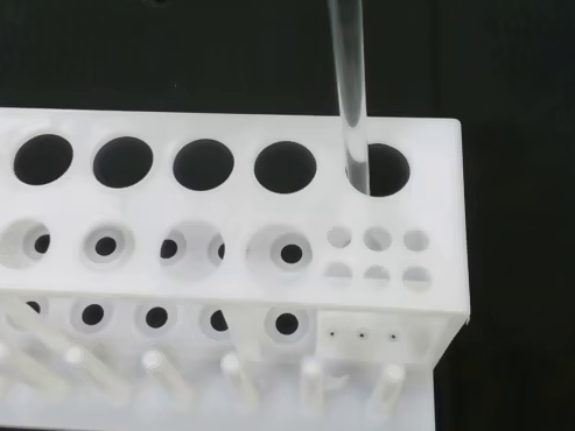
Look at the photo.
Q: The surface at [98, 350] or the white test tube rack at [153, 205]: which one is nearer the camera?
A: The white test tube rack at [153, 205]
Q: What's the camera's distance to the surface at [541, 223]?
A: Roughly 32.7 cm
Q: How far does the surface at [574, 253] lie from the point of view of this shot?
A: Roughly 32.0 cm
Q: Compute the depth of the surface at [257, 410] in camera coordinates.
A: Roughly 29.1 cm
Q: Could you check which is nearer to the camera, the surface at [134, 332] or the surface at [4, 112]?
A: The surface at [4, 112]
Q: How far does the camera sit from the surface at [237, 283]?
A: Roughly 22.6 cm
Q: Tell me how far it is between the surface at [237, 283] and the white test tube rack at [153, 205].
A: Roughly 4.1 cm
